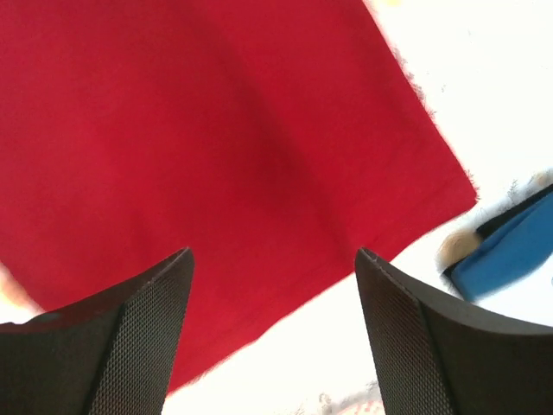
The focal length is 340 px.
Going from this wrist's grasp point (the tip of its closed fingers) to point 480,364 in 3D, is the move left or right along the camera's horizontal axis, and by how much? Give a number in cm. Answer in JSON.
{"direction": "right", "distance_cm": 3.7}

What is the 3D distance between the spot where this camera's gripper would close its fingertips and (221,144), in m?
0.151

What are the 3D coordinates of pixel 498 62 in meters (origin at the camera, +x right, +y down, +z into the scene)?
(0.180, -0.121, 0.272)

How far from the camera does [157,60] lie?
0.257 m

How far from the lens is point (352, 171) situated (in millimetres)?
283

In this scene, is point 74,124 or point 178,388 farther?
point 178,388

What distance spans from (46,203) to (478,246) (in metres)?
0.362

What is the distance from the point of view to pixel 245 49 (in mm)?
256

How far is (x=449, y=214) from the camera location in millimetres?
295

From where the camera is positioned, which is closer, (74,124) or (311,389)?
(74,124)

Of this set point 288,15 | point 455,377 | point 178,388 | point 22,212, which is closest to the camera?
point 455,377

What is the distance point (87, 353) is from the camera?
68mm

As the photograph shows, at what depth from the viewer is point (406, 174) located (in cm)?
28.5

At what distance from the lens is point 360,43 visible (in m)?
0.259

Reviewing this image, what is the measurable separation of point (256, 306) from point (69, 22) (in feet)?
0.889

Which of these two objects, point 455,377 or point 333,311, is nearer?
point 455,377

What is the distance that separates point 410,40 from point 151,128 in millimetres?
217

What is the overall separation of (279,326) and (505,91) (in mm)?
282

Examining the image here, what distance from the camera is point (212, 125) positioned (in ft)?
0.886

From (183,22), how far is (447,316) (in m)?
0.263

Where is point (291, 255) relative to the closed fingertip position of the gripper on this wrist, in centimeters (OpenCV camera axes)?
(1.4, 2.0, 15.1)

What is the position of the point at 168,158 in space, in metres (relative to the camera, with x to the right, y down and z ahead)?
(-0.089, -0.043, 0.276)

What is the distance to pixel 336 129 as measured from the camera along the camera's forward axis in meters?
0.274

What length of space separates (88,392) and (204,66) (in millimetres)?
241

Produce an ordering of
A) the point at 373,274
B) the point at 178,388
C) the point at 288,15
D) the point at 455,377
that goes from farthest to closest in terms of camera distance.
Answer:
the point at 178,388
the point at 288,15
the point at 373,274
the point at 455,377

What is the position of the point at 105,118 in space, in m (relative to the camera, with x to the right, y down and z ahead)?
(-0.135, -0.074, 0.266)

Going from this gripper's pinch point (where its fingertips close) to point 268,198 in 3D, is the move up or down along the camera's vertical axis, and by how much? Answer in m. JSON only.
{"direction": "up", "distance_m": 0.030}
